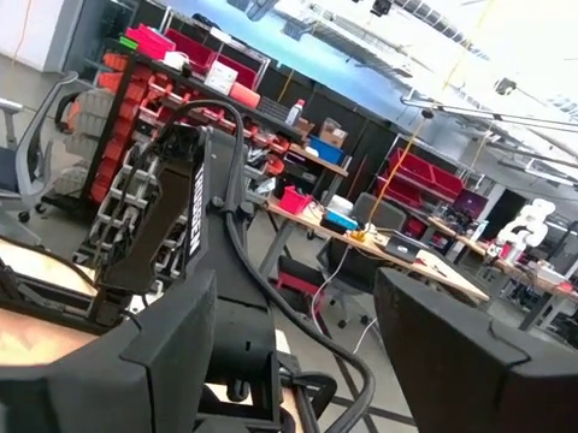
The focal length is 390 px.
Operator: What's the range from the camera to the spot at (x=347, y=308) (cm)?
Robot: 346.3 cm.
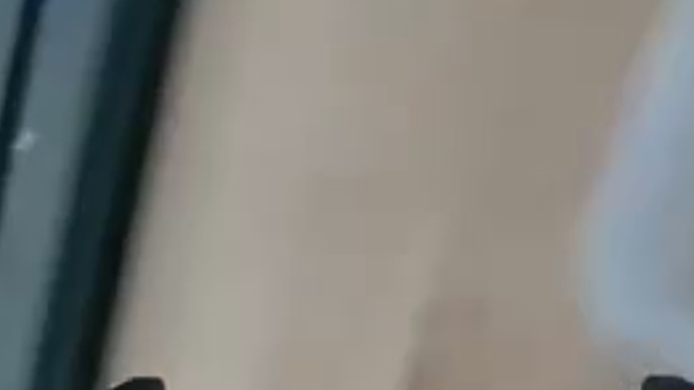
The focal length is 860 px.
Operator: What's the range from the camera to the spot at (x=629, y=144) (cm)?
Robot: 22.3 cm.
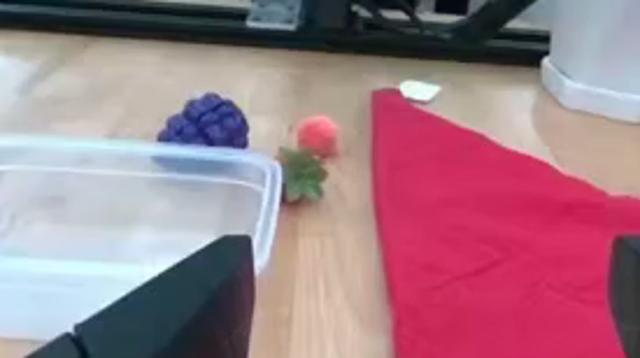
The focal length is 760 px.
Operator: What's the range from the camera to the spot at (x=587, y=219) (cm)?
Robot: 46.7 cm.
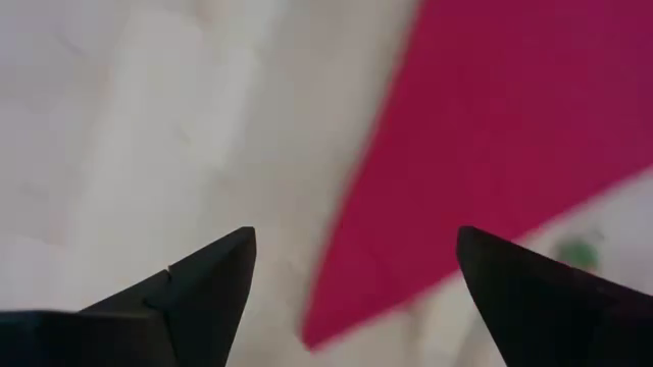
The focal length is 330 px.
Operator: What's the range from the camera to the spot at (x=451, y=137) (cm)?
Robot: 25.8 cm.
